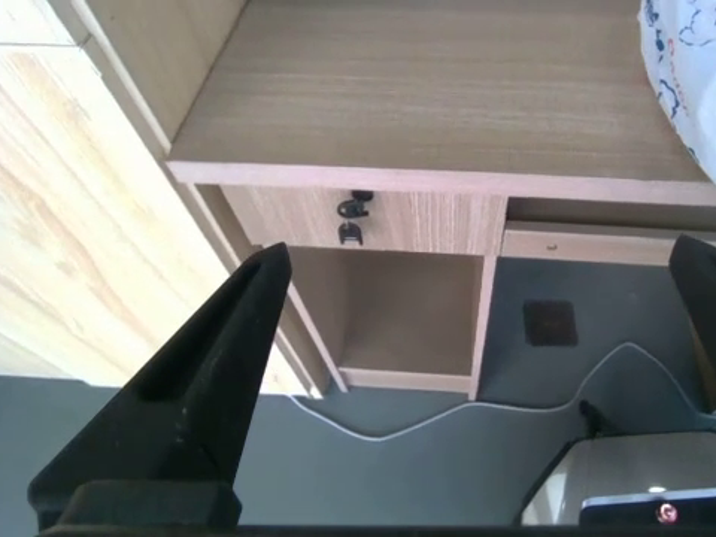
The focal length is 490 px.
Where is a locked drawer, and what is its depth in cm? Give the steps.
Location: (427, 223)
Edges: (238, 215), (503, 225)
Size in the image = √((503 − 238)² + (225 − 215)²) = 265 px
Physical size ≈ 28.2 cm
Distance = focal length × physical size / size in the image = 490 × 28.2 / 265 = 52.1 cm
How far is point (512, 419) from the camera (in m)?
1.02
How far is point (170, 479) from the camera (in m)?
0.07
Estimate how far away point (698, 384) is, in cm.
104.3
